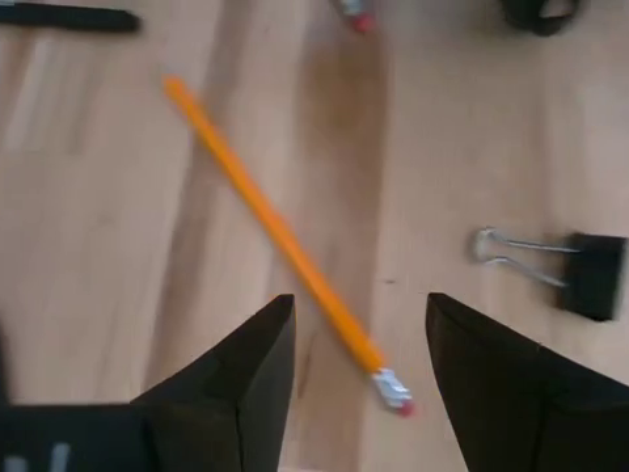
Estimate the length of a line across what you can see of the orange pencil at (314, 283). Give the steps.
Actual span ≈ 17.7 cm
Edges: (165, 79), (409, 413)
Span in pixels = √((409 − 165)² + (413 − 79)²) = 414 px
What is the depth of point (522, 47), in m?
0.198
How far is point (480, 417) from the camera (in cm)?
7.7
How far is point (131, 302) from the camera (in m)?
0.173
